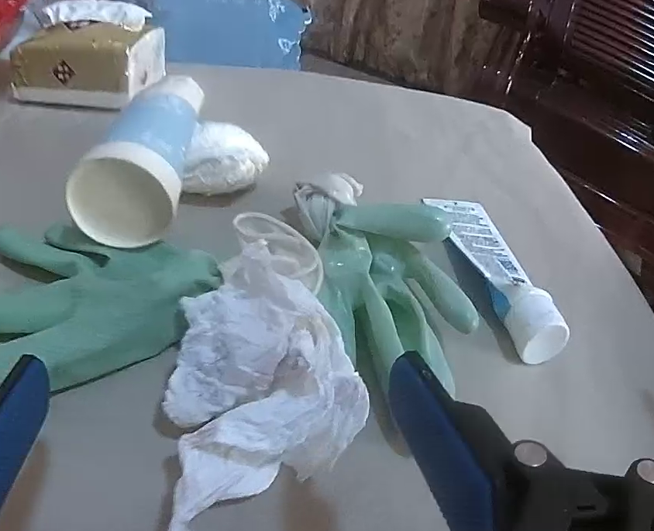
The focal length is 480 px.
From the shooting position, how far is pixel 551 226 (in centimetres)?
31.7

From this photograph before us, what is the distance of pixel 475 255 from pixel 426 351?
0.323ft

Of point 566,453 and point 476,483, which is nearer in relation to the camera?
point 476,483

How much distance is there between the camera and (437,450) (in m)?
0.094

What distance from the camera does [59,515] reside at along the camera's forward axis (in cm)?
12.3

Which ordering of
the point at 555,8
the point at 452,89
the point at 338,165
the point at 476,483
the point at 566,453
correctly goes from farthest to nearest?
1. the point at 452,89
2. the point at 555,8
3. the point at 338,165
4. the point at 566,453
5. the point at 476,483

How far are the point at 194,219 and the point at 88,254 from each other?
0.067 m

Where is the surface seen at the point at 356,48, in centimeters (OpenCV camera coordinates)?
(17.1, -100.0, 206.3)

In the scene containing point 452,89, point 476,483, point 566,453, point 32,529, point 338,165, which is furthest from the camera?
point 452,89

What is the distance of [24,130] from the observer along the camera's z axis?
0.968ft

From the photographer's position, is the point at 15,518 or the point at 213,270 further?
the point at 213,270

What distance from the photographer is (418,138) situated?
0.380 meters

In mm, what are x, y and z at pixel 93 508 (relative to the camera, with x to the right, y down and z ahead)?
(-72, 83, 129)

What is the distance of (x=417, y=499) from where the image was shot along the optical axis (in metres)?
0.158

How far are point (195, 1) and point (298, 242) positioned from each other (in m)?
0.694

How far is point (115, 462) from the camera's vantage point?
0.144 metres

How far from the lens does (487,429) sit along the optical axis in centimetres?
8.8

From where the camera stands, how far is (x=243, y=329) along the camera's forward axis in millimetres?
151

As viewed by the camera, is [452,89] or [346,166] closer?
[346,166]

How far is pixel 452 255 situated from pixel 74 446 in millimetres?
216

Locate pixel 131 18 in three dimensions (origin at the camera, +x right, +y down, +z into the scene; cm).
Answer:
(-15.1, -20.0, 32.2)

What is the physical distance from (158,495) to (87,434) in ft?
0.117

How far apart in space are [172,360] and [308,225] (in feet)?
0.336
